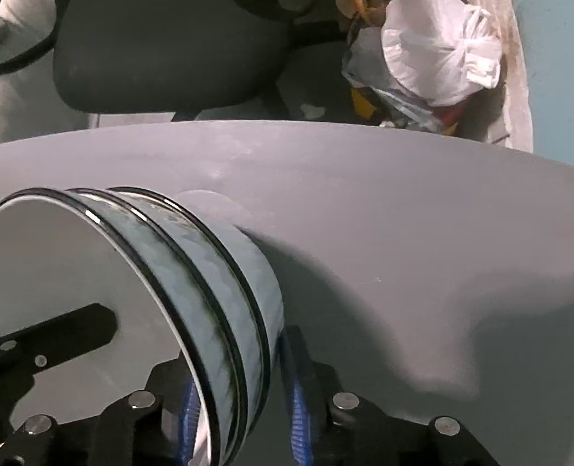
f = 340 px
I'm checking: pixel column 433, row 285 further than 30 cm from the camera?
No
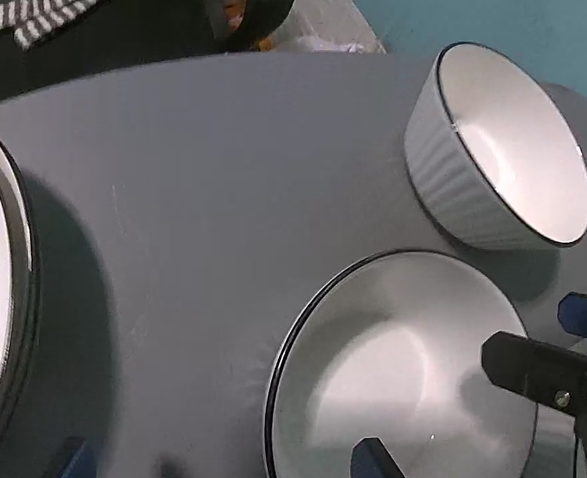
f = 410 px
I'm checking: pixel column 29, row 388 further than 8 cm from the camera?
Yes
